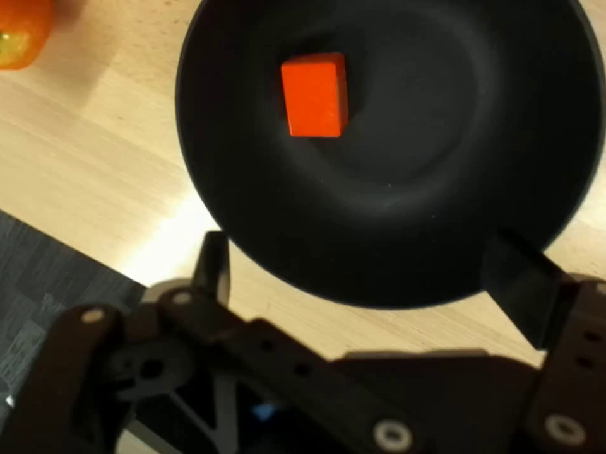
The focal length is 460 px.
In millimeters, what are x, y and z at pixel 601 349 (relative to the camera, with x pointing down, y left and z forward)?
(23, -56, 90)

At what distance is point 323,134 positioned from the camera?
0.769ft

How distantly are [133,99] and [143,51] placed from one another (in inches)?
1.29

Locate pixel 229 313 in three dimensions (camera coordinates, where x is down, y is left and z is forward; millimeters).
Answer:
(20, 17, 105)

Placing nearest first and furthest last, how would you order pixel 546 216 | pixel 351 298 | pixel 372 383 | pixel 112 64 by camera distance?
1. pixel 372 383
2. pixel 546 216
3. pixel 351 298
4. pixel 112 64

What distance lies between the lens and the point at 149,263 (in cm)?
36.5

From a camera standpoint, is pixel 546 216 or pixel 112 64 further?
pixel 112 64

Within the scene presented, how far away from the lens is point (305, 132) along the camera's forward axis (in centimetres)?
23.7

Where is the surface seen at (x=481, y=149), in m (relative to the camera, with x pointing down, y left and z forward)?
(-0.039, -0.090, 0.238)

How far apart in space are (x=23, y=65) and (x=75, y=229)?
14.9 centimetres

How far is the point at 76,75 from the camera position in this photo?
29.7 cm

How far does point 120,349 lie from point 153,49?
0.720 ft

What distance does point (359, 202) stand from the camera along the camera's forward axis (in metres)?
0.27

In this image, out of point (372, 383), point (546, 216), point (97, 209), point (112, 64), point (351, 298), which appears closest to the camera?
point (372, 383)

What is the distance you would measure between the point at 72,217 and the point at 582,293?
356 millimetres

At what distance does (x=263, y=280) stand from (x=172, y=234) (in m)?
0.08

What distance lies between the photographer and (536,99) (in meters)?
0.20

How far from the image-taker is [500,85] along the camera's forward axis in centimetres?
22.2

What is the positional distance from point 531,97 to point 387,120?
6.9 cm

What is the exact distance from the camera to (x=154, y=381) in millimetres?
112

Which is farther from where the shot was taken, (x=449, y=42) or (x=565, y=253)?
(x=565, y=253)

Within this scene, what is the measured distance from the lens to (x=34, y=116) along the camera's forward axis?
326mm

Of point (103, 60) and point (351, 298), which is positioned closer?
point (351, 298)
